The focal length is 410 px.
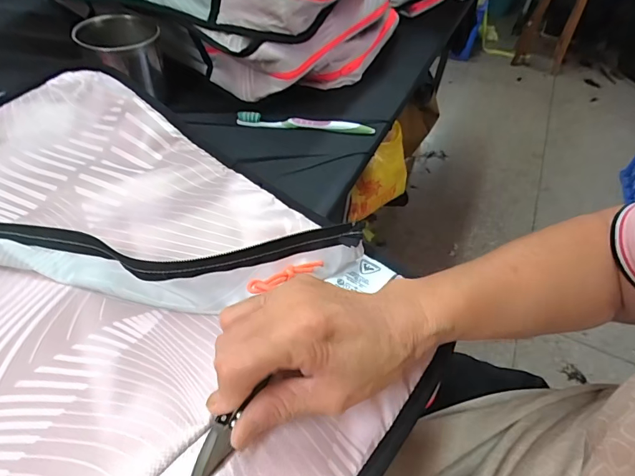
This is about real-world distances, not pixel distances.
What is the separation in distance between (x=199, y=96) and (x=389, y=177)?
45.5 cm

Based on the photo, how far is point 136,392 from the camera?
0.240 meters

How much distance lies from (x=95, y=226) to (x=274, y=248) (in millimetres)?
174

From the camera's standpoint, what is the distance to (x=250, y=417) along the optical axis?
21.9 centimetres

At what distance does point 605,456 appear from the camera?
193 mm

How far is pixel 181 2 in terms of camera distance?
52.0 cm

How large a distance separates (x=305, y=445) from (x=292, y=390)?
38 mm

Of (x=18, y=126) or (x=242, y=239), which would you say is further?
(x=18, y=126)

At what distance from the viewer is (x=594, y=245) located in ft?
0.992

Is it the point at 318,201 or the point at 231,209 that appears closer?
the point at 231,209

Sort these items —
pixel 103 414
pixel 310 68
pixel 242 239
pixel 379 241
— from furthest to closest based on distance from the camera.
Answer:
1. pixel 379 241
2. pixel 310 68
3. pixel 242 239
4. pixel 103 414

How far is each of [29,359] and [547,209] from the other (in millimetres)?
1865

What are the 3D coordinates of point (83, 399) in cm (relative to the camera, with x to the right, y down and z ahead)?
(-13.2, 9.1, 23.3)

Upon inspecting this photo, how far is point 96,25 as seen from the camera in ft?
1.744

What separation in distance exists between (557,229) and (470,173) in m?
1.521

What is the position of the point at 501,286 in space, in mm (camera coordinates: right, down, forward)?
(125, 33, 282)

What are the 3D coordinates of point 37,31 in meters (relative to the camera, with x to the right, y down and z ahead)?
(-0.458, -0.338, 0.677)

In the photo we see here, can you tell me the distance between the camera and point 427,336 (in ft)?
0.811

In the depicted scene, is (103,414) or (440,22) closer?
(103,414)

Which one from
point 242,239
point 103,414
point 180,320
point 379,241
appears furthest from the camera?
point 379,241

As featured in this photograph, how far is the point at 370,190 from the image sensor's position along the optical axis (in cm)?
90.7

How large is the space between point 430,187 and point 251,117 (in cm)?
124.3

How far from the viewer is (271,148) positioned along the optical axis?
1.746 feet
